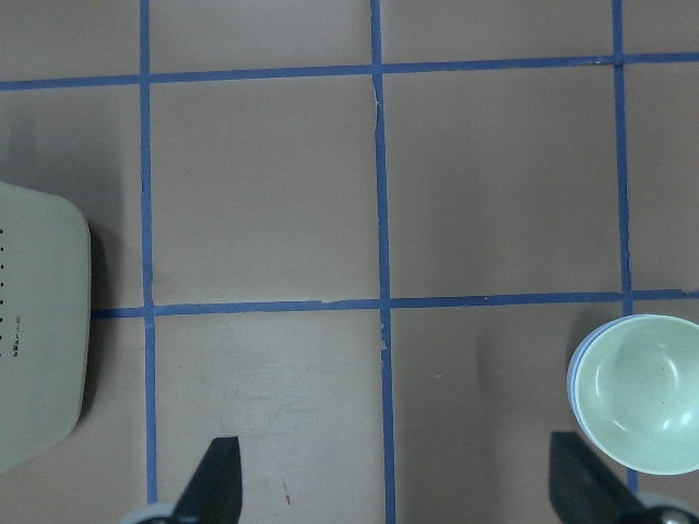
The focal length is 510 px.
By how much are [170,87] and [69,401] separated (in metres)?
0.312

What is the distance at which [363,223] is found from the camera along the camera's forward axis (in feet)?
1.650

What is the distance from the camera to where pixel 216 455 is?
0.131 meters

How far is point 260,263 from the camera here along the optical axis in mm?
505

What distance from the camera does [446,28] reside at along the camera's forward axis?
0.495 metres

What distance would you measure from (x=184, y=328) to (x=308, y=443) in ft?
0.552

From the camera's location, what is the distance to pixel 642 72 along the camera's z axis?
49.3 cm

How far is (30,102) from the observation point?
0.505 meters

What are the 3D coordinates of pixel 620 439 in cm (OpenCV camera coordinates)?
(24.4, 16.6, 47.4)

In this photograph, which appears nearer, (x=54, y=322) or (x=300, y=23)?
(x=54, y=322)

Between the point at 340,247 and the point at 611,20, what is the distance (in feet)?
1.122

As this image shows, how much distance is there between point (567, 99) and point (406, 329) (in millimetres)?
273

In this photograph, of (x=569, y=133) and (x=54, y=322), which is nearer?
(x=54, y=322)

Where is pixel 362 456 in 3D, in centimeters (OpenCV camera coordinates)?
(0.4, 19.4, 50.6)

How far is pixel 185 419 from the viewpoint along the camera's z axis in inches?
20.00

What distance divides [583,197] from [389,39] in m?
0.244

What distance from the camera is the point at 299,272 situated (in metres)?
0.505

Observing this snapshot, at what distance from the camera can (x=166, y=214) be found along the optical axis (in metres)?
0.506

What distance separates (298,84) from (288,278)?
191mm

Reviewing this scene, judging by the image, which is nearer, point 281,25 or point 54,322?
point 54,322

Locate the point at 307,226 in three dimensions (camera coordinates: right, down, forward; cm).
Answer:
(-5.0, -3.4, 50.4)
